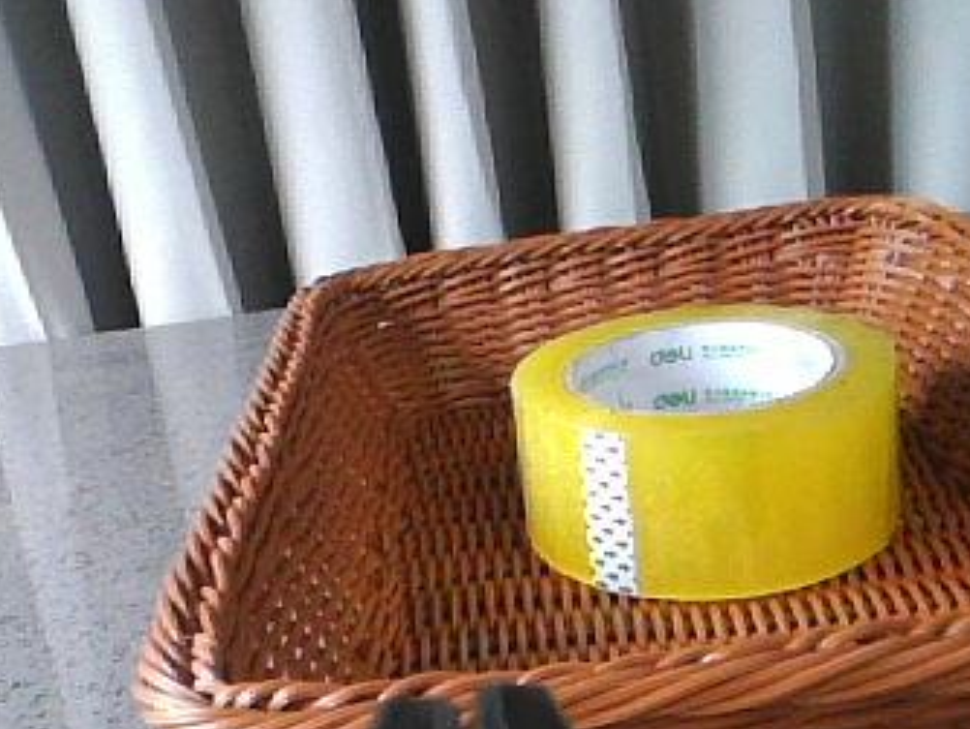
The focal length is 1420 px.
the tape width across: 10.5 centimetres.
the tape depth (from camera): 37.2 centimetres.
